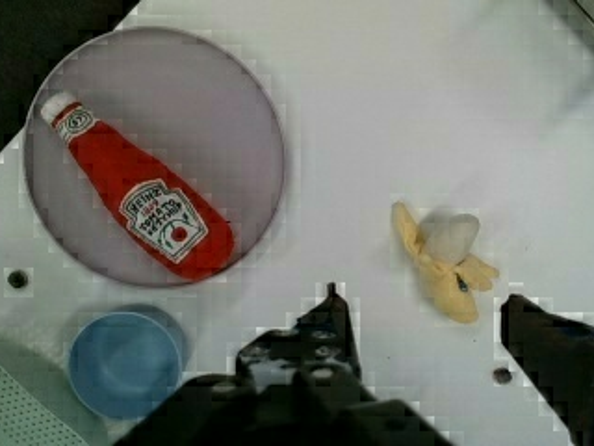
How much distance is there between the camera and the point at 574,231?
56.6 centimetres

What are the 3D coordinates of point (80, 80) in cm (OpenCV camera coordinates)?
(-20.6, -13.5, 55.4)

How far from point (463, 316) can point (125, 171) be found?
343mm

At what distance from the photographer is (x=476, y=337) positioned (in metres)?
0.57

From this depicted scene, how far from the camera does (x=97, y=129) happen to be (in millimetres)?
510

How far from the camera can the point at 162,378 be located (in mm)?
557

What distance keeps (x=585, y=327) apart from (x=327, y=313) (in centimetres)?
6.4

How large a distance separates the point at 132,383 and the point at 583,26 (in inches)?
22.16

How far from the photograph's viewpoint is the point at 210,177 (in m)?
0.56

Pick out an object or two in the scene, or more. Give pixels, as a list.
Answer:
- red ketchup bottle (145, 210)

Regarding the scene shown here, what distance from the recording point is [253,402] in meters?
0.11

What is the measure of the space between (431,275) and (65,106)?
0.37 meters

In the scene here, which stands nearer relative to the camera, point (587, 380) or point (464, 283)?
point (587, 380)

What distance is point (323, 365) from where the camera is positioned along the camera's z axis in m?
0.12

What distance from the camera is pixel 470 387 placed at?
569mm

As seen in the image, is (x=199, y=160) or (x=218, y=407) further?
(x=199, y=160)

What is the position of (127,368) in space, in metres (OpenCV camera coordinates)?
(-0.163, 0.140, 0.559)
